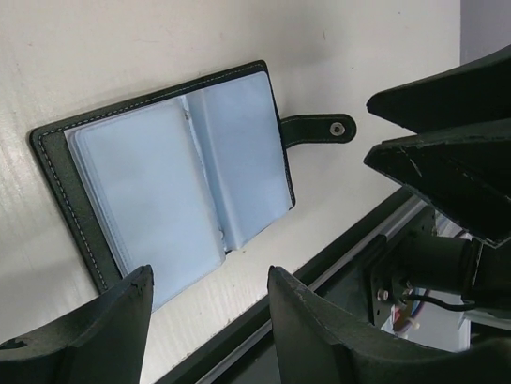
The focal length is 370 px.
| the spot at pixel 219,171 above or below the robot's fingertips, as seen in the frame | above |
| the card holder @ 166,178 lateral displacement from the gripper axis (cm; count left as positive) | 2.1 |
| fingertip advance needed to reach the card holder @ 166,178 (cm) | 5.4 |
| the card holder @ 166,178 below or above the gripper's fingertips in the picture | above |
